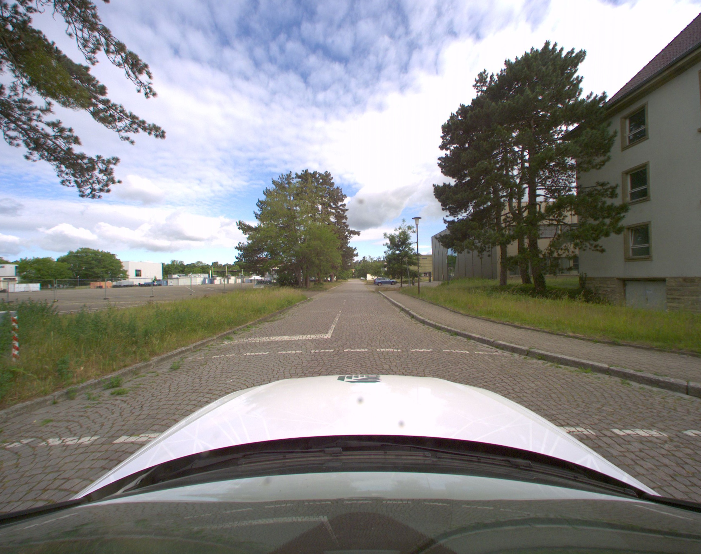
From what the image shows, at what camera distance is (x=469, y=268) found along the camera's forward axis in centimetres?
4013

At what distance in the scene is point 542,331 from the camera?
22.1 ft

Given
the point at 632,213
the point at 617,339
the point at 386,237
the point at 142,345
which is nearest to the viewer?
the point at 142,345

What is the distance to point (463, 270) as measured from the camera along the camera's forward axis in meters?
42.4

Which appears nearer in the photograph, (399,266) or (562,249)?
(562,249)

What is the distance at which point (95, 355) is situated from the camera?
4.66 meters

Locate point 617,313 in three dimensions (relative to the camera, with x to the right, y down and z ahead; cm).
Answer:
(651, 94, 653)

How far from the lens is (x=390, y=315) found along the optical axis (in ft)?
35.2

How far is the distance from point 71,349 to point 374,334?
19.7 ft

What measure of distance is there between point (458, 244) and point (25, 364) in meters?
18.6

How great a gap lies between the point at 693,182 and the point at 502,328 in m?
15.5

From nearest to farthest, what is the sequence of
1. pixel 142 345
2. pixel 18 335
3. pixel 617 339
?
1. pixel 18 335
2. pixel 142 345
3. pixel 617 339

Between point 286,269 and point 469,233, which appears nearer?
point 469,233

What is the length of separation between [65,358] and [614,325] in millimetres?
10920

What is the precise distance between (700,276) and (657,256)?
219 cm

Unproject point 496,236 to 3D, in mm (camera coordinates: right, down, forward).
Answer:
(8248, -2257, 15371)

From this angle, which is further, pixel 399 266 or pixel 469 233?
pixel 399 266

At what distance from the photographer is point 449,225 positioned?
1875 centimetres

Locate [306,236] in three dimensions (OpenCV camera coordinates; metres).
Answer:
(-6.56, -5.19, 35.39)

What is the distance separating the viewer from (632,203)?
16.2 meters

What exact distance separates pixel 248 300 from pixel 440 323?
8.64 m

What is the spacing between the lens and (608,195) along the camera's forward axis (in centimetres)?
1530

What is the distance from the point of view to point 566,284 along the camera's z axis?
2300 cm
